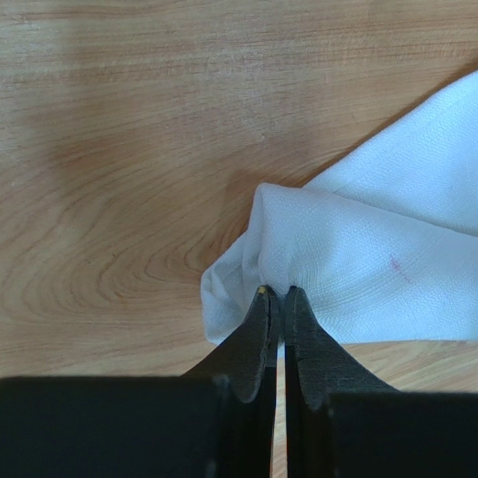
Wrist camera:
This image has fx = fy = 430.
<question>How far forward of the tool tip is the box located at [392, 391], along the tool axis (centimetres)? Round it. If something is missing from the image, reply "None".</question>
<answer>None</answer>
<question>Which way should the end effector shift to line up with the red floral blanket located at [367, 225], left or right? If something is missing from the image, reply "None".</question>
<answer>None</answer>
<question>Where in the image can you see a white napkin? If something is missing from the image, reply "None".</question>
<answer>[413, 279]</answer>
